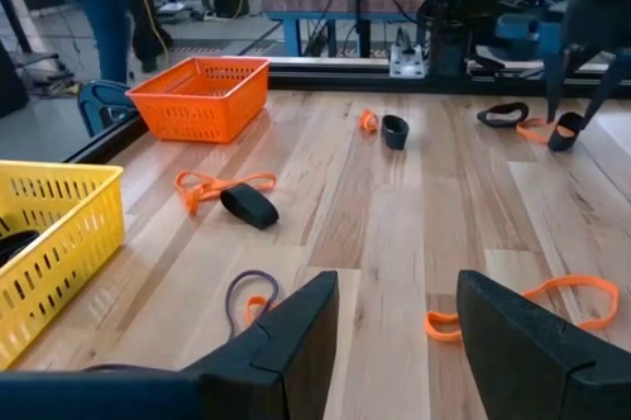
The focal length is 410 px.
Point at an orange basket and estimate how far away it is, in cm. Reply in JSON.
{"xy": [195, 101], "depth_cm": 42.2}
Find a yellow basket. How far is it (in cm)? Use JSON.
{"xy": [57, 199], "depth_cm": 30.1}
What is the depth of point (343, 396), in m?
0.21
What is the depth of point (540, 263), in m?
0.29
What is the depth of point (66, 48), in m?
3.76
